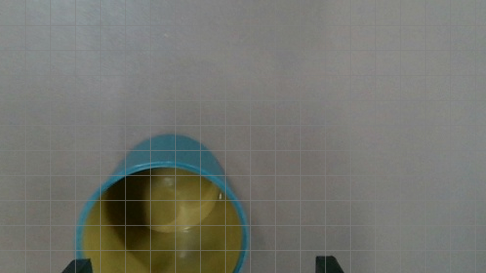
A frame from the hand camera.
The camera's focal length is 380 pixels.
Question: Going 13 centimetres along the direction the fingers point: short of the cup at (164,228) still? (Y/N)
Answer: N

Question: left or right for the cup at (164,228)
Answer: left

